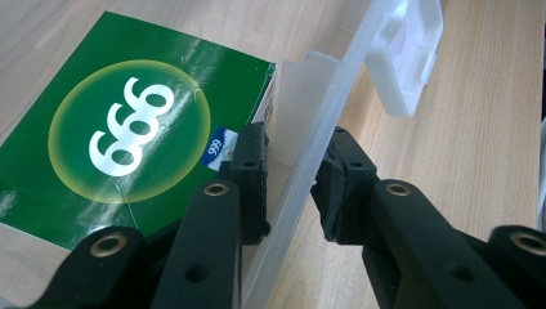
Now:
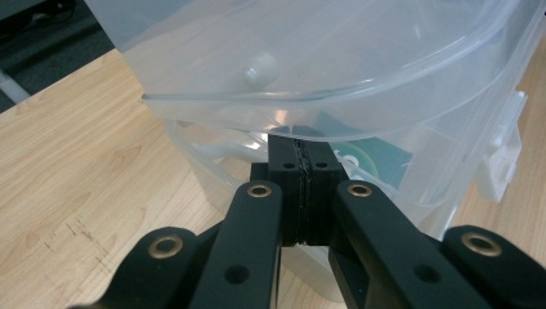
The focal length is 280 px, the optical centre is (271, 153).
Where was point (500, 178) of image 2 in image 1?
[414, 78]
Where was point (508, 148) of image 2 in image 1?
[425, 31]
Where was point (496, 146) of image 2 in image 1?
[398, 21]
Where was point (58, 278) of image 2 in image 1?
out of view
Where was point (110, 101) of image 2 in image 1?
out of view
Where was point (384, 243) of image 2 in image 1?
on the gripper
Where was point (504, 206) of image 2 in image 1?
[423, 115]
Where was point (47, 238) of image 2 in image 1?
out of view
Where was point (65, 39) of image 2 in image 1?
out of view
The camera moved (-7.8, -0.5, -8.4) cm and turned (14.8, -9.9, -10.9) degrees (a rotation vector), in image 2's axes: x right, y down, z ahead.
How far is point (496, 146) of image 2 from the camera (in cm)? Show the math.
Same point in image 1: (398, 21)
Lens distortion: small
Without the rotation = (398, 21) rotated by (-14.8, 9.9, 10.9) degrees = (467, 123)
Shift in x = 467 − 496 = -29 px
Pixels from centre = 467 − 271 = 196 px
Depth = (focal length × move right − pixels from centre × move ahead) / shift = (280 × (-7.8) − 196 × (-8.4)) / (-29) = (-2184 − (-1646.4)) / (-29) = -537.6 / (-29) = 18.5 cm
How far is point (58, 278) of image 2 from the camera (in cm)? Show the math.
Same point in image 1: out of view, so can't triangulate
Depth ≈ 22.2 cm
